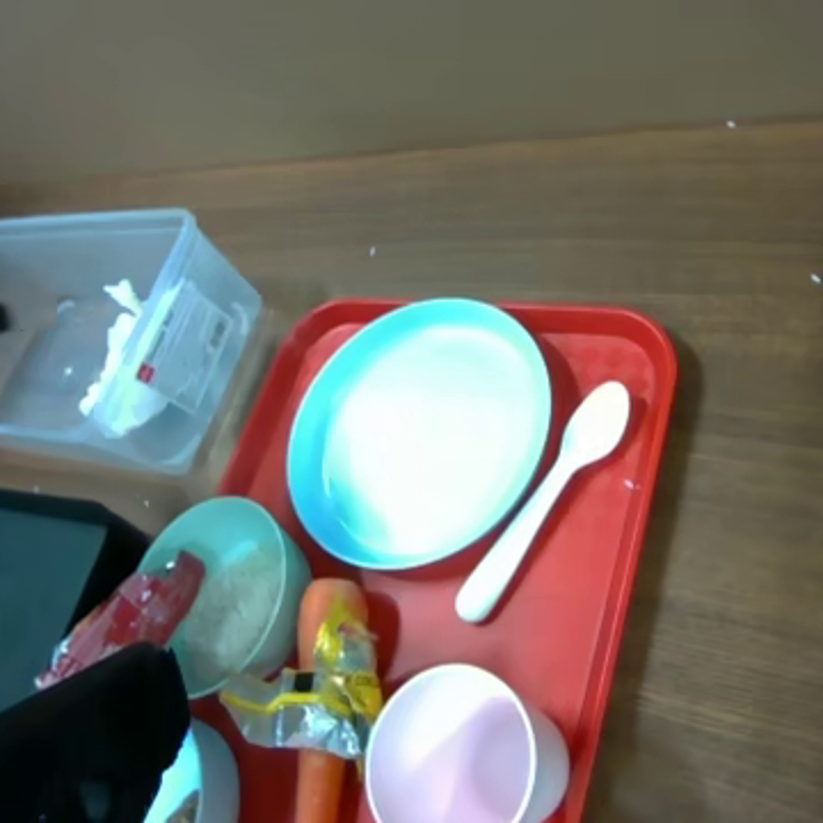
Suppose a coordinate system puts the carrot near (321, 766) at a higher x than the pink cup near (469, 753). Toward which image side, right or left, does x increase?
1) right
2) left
2
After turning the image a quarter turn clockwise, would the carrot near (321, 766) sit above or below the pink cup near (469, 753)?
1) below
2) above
2
